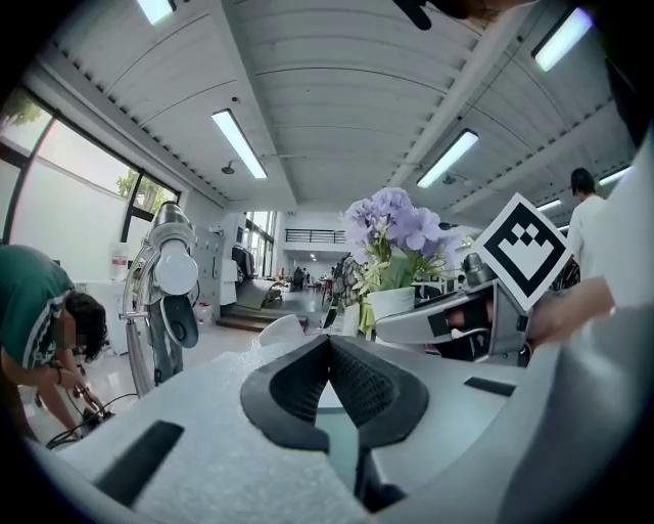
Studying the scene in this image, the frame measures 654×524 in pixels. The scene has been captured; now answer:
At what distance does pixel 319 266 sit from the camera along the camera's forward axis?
4947 mm

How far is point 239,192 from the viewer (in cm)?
293.0

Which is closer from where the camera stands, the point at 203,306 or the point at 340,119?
the point at 340,119

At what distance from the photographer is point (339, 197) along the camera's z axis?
10.526ft

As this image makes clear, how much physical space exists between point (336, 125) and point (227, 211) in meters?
3.11

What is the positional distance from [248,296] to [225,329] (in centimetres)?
102.6

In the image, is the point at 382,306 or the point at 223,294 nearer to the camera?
the point at 382,306

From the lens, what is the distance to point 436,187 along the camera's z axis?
8.062ft

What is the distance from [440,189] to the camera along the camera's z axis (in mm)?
2484

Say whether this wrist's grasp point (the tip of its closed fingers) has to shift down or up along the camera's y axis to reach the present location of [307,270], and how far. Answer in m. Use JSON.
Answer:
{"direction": "down", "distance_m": 0.268}

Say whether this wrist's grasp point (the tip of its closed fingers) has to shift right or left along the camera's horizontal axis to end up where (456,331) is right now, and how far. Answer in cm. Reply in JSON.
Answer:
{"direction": "right", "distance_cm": 9.8}

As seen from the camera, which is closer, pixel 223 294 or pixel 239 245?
pixel 223 294

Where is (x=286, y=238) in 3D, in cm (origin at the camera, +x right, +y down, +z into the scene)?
(-124.4, -66.1, 454.9)

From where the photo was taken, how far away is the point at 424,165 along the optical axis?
6.373 feet

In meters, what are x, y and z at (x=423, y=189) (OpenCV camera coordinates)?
(1.879, -1.395, 2.595)

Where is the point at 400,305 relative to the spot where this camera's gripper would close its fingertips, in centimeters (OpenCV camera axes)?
(7.3, -0.3, 5.1)

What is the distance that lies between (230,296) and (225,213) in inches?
77.47

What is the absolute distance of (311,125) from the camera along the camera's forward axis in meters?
1.47

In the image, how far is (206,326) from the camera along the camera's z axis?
2147 millimetres

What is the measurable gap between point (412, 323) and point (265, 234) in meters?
4.61

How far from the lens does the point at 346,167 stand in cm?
224.8

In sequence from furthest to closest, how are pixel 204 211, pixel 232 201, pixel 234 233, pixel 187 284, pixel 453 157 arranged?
pixel 234 233
pixel 232 201
pixel 204 211
pixel 453 157
pixel 187 284

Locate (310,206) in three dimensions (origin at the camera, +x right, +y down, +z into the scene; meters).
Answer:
(-0.392, -1.212, 3.301)

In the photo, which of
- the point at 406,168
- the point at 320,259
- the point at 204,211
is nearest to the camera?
the point at 406,168

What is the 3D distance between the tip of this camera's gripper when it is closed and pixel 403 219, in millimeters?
126

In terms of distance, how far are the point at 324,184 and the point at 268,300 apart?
293.9cm

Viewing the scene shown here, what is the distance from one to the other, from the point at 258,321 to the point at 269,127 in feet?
10.01
